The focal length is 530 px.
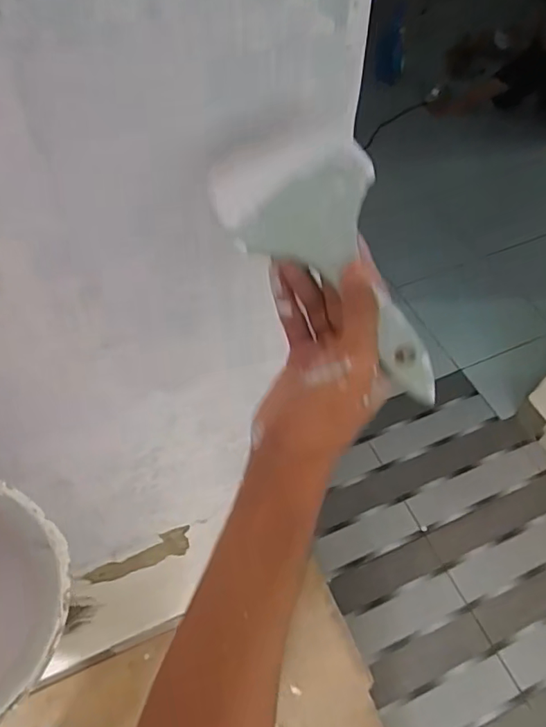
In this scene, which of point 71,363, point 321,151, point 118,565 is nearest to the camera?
point 321,151

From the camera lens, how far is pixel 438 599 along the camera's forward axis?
4.560ft

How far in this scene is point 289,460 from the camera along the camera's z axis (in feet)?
0.975

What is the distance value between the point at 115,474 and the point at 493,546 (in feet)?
3.997

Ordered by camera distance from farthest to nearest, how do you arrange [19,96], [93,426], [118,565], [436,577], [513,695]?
[436,577] > [513,695] > [118,565] > [93,426] > [19,96]

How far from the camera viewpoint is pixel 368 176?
1.109ft

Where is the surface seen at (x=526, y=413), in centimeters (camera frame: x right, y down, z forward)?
(82.4, 16.1, 172.0)

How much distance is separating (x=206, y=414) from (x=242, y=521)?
0.323m

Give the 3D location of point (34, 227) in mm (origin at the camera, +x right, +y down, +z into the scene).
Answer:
(-155, -89, 345)

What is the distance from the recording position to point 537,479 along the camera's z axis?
5.195 feet

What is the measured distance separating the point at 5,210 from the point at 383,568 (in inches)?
53.43

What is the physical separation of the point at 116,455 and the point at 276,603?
377mm

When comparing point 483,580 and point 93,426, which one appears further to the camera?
point 483,580

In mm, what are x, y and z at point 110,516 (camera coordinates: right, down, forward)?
(-223, 211, 725)

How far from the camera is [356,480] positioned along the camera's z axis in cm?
158.5

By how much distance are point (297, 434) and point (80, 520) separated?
50.9 cm

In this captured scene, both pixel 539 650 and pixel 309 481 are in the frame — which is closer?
pixel 309 481

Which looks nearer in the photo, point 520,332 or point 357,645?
point 357,645

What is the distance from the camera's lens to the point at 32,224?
1.125 feet

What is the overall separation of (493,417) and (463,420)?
3.98 inches

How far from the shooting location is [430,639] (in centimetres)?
133.5

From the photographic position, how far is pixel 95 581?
2.892 feet

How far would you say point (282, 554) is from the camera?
0.289 metres
